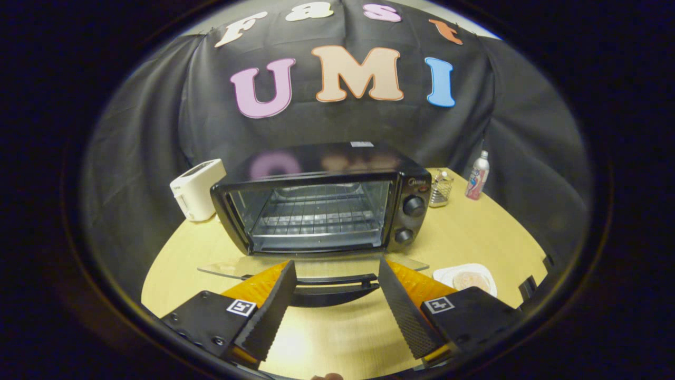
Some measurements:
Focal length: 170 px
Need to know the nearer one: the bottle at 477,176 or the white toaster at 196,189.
the white toaster
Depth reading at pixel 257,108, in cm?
That's 57.0 cm.
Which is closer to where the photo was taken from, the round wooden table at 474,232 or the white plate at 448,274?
The white plate.
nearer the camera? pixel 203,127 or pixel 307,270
Pixel 307,270.
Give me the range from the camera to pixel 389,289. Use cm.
Maybe 10.8 cm.
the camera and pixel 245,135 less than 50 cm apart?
no
